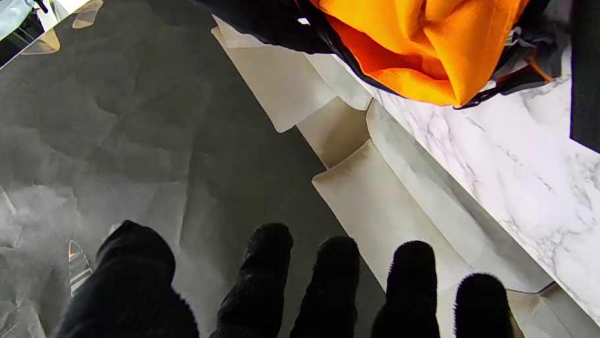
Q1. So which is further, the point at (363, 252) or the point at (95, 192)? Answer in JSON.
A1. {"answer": "point at (95, 192)"}

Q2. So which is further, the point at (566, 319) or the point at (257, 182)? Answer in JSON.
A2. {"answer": "point at (257, 182)"}

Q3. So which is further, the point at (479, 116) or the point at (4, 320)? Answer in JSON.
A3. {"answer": "point at (4, 320)"}

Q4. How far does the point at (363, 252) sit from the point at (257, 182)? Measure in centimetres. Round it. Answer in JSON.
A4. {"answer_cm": 25}

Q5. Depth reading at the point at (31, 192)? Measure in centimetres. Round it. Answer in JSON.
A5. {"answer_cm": 83}

